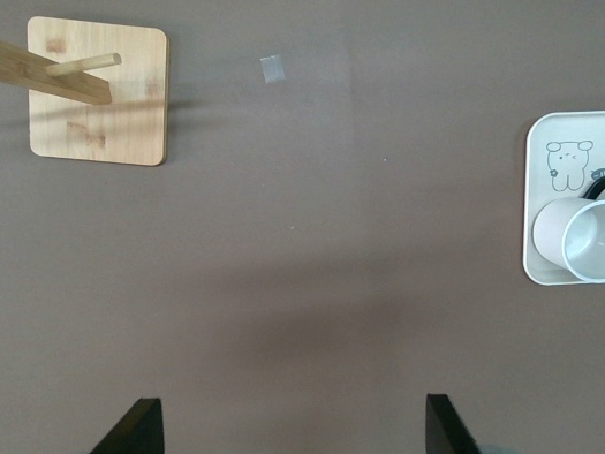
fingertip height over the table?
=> 412 mm.
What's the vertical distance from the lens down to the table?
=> 563 mm.
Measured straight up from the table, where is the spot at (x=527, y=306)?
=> 0 mm.
